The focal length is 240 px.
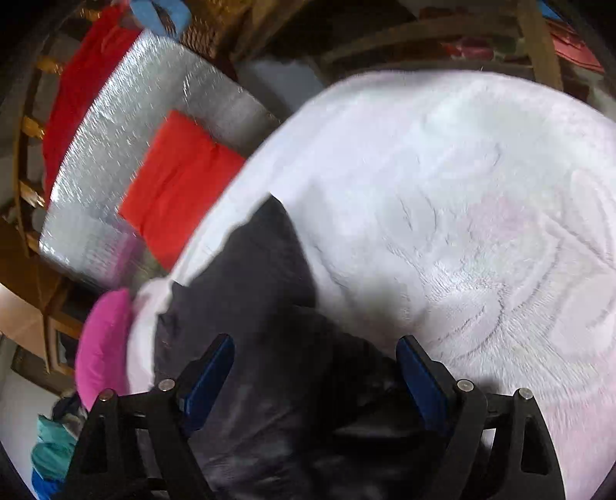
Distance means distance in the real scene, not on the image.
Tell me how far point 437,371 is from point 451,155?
15.4cm

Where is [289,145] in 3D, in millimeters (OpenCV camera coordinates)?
(-38, -209, 355)

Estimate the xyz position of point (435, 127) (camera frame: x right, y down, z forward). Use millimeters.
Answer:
(110, -128, 162)

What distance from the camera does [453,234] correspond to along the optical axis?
0.124 metres

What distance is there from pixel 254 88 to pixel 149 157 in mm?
425

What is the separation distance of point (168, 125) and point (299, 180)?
62.7cm

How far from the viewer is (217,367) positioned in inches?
3.62

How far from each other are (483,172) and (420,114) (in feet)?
0.356

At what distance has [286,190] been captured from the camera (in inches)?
10.79

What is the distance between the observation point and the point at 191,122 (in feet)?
1.845

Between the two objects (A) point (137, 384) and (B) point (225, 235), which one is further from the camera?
(A) point (137, 384)

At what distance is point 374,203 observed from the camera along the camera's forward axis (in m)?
0.176

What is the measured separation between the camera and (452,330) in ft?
0.347

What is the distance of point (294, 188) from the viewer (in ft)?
0.861

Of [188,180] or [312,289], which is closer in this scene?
[312,289]

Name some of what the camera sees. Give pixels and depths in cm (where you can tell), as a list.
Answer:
- blanket [462, 192]: 12.8 cm
- jacket [250, 292]
- silver foil panel [153, 96]: 47.3 cm

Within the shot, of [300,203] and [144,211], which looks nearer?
[300,203]

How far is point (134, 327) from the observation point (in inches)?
17.96
